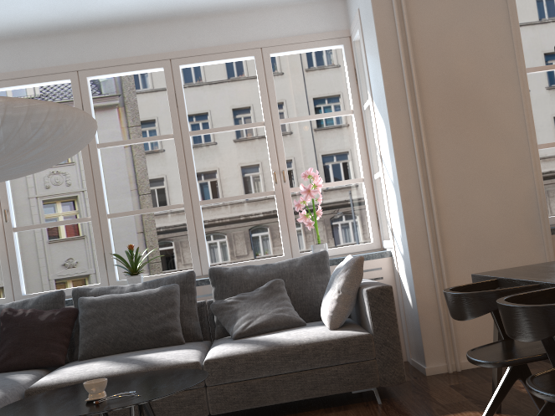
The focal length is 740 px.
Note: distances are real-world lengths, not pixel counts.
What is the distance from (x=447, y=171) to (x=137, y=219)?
57.2 meters

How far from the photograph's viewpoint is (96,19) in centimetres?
553

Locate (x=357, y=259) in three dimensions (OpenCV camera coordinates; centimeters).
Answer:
(47, 30, 430)

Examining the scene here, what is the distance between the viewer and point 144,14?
5561mm

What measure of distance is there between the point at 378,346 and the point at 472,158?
1447 millimetres

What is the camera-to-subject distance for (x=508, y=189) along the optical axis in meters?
4.72

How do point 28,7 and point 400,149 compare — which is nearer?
point 400,149

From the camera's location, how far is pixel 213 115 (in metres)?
61.0

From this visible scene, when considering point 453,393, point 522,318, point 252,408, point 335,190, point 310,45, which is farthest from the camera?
point 335,190

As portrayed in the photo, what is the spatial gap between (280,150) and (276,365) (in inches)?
81.5

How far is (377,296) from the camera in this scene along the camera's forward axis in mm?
4092

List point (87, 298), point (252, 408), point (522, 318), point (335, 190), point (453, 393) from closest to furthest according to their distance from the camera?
point (522, 318) < point (453, 393) < point (252, 408) < point (87, 298) < point (335, 190)

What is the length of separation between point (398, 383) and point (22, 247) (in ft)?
201

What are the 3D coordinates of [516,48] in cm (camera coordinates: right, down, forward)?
(156, -103, 476)

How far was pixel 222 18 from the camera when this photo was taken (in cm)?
571

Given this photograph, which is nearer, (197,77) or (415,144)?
(415,144)

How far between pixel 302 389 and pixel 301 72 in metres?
56.8

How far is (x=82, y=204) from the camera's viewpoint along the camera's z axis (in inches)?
2408

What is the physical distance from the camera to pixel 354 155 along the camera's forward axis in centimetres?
5841

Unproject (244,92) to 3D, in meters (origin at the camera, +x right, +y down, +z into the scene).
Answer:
(-2.60, -9.33, 60.54)

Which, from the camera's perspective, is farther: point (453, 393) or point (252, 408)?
point (252, 408)

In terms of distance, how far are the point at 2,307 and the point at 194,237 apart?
141cm

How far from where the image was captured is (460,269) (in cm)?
469
